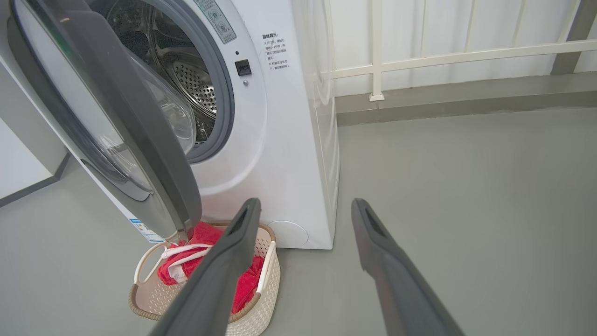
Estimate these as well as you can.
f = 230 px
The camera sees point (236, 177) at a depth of 502 millimeters.
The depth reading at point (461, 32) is 993 millimeters.
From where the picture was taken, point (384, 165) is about 865 millimeters away.
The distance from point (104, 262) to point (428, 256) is 993 millimeters.
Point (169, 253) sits 515 millimeters from the camera.
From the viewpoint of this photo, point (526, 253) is 492 millimeters away.
